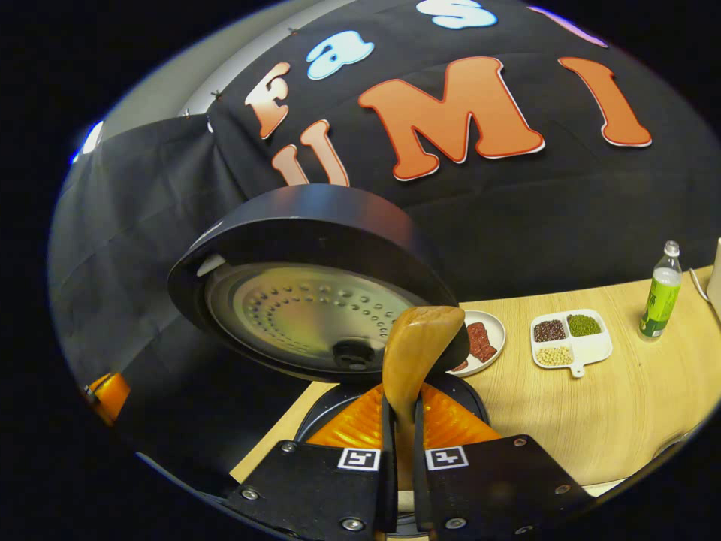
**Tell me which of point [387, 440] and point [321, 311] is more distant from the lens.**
point [321, 311]

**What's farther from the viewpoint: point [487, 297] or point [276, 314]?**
point [487, 297]

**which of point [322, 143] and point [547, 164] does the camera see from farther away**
point [322, 143]

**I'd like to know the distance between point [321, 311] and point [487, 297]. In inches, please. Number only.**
22.6

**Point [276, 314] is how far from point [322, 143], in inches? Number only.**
23.6

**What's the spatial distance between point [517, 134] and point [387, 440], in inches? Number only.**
22.2

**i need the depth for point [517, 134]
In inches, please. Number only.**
13.3

